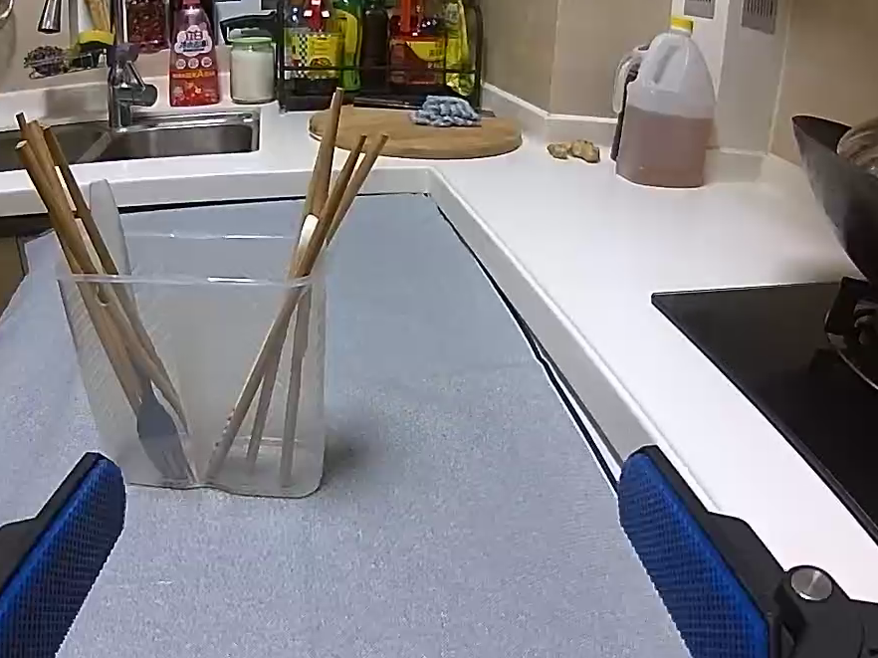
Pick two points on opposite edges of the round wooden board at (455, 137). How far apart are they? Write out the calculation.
Real size ≈ 28.9 cm
Edges: (338, 128), (521, 143)
Size in pixels = √((521 − 338)² + (143 − 128)²) = 184 px
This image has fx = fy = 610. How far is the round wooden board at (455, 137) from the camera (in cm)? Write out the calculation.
Depth = focal length × real size / size in pixels = 610 × 28.9 / 184 = 95.8 cm
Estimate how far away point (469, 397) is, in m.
0.455
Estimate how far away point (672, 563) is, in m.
0.089
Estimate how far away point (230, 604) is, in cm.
29.0
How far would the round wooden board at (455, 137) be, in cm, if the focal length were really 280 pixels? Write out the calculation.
Depth = focal length × real size / size in pixels = 280 × 28.9 / 184 = 44.0 cm
